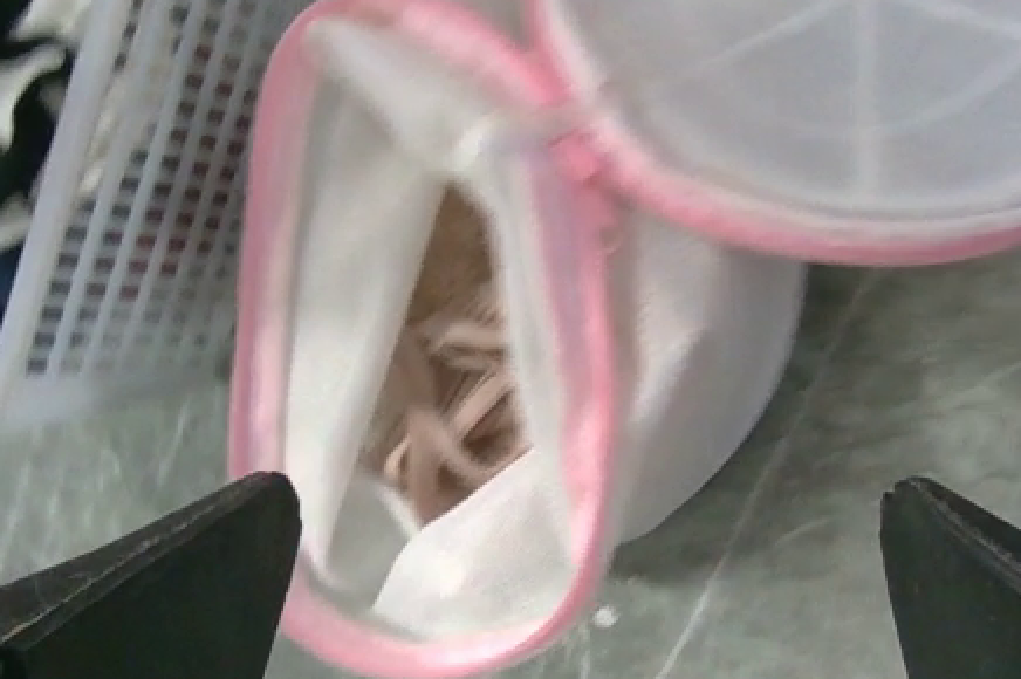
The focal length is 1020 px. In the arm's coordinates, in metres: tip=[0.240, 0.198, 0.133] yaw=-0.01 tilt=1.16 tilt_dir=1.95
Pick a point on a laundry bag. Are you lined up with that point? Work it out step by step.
Laundry bag: at (888, 24)
Where the gripper would land if it went straight down: (946, 508)
Gap right in the image ≈ 0.001 m
Gap up in the image ≈ 0.114 m
Image right, in the arm's axes = (cos(yaw), sin(yaw)) = (cos(-0.01), sin(-0.01)) = (1.000, -0.010)
Image up, in the arm's axes = (-sin(yaw), cos(yaw)) = (0.010, 1.000)
Move = gap right * image right + gap up * image up = 0.001 * (1.000, -0.010) + 0.114 * (0.010, 1.000) = (0.002, 0.114) m
New position = tip + move = (0.240, 0.198) + (0.002, 0.114) = (0.242, 0.312) m
Length of the move = sqrt(0.002^2 + 0.114^2) = 0.114 m
Lined up (within 0.02 m)? 0.114 >= 0.02, so no
